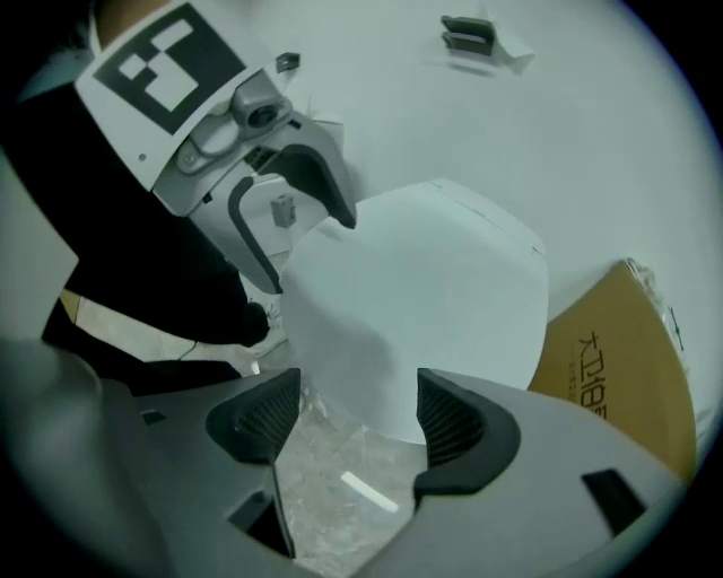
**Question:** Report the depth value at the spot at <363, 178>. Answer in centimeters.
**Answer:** 85.9

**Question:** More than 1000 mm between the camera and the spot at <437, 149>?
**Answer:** No.

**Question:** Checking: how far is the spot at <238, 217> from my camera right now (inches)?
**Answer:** 3.8

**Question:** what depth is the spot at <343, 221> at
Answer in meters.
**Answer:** 0.158

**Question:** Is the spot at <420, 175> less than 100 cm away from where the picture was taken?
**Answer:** Yes.

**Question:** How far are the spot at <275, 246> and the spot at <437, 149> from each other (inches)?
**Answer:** 34.5

